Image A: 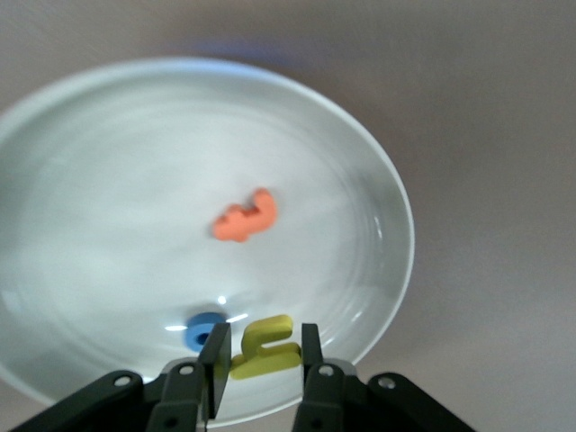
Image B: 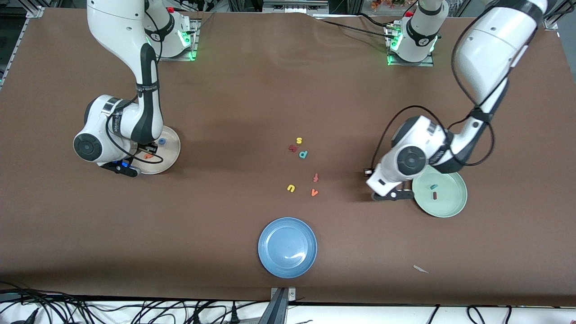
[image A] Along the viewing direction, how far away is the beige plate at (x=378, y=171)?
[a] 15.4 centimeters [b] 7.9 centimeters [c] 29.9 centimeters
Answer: a
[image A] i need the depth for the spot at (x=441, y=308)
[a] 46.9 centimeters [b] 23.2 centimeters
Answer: b
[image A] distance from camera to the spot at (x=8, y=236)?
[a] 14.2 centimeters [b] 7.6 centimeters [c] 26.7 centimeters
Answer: a
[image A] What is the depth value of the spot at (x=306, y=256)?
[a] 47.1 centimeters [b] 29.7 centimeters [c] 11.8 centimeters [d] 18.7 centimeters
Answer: d
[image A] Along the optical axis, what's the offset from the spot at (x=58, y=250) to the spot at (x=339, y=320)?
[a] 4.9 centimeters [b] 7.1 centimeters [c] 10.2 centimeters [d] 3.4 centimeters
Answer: a
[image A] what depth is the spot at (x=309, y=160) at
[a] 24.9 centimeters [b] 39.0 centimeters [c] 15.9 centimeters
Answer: c
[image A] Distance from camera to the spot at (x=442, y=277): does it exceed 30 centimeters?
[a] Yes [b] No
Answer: b
